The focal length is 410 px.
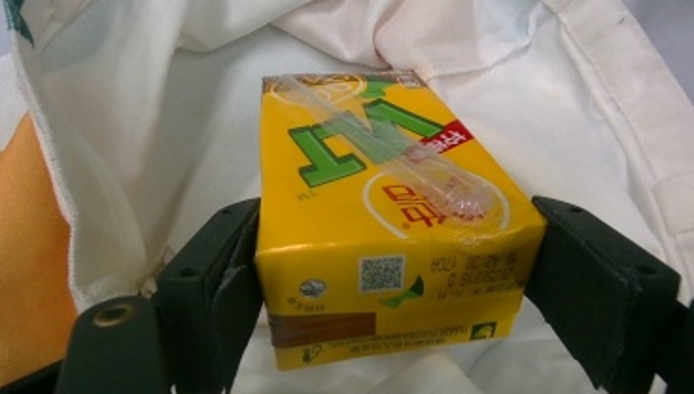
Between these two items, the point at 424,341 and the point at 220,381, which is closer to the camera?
the point at 220,381

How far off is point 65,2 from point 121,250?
0.286ft

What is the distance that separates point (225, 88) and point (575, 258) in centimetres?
18.0

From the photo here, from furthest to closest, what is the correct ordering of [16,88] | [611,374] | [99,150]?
1. [16,88]
2. [99,150]
3. [611,374]

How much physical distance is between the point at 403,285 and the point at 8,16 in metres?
0.127

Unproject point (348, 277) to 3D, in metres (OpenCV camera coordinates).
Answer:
(0.000, 0.015, 0.079)

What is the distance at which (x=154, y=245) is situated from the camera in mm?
169

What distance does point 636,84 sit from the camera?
7.42 inches

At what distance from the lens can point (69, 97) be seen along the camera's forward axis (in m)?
0.143

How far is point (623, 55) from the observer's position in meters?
0.190

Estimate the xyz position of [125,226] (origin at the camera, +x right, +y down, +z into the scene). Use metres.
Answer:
(-0.073, 0.010, 0.137)

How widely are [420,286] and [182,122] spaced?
15.5cm

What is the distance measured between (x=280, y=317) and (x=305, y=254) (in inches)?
0.66

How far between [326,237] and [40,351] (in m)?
0.095

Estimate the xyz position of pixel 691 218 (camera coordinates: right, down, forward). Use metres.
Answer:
(0.144, 0.009, 0.166)

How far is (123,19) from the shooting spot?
0.165m

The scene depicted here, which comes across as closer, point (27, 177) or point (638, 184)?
point (27, 177)

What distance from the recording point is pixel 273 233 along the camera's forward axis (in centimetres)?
7.7

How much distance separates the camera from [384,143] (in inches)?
3.98

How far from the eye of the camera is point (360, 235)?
0.076 metres

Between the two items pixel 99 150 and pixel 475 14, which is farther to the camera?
pixel 475 14

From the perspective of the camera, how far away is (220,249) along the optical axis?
0.246 ft

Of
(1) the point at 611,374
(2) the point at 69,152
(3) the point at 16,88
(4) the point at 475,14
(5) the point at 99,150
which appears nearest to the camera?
(1) the point at 611,374
